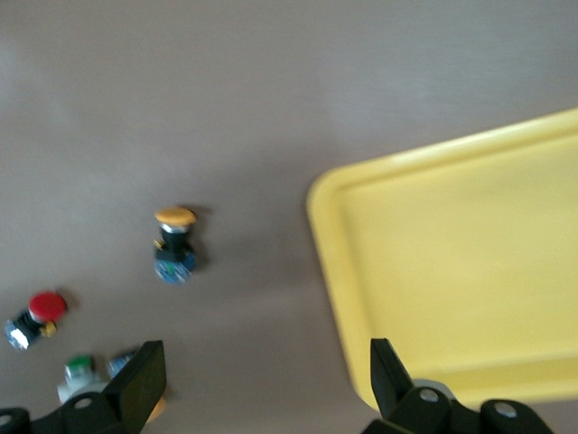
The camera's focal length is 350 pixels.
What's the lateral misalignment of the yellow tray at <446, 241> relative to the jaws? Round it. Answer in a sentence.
The lateral move that lines the hand up with the yellow tray at <446, 241> is 0.17 meters right.

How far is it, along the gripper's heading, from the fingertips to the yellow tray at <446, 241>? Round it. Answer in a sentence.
The yellow tray at <446, 241> lies ahead of the gripper tips, along the gripper axis, by 0.18 meters.

